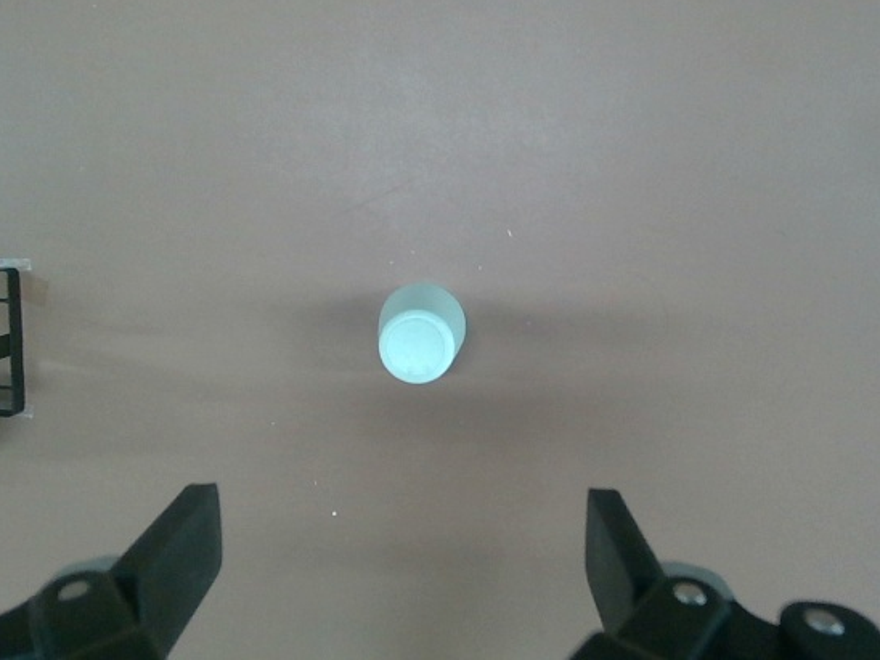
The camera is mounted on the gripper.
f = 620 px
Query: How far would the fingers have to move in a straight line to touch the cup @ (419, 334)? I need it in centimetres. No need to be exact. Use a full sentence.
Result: Measured from the fingertips, the cup @ (419, 334) is 30 centimetres away.
